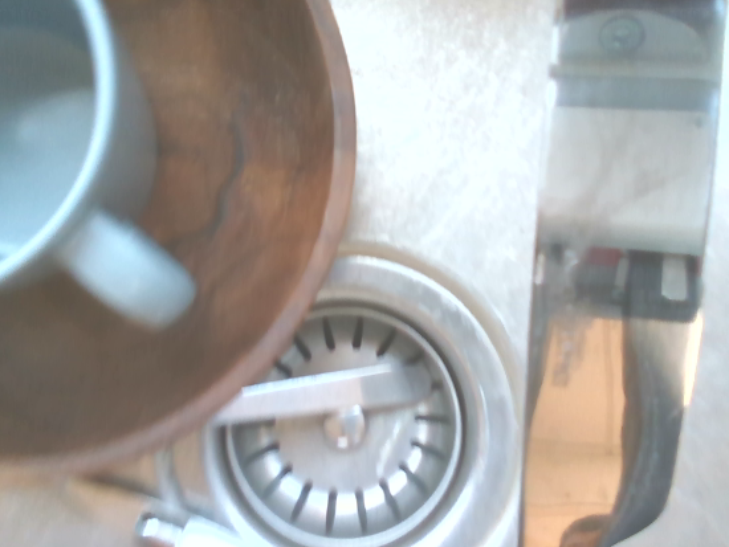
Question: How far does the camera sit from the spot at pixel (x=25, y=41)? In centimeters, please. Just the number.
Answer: 24.7

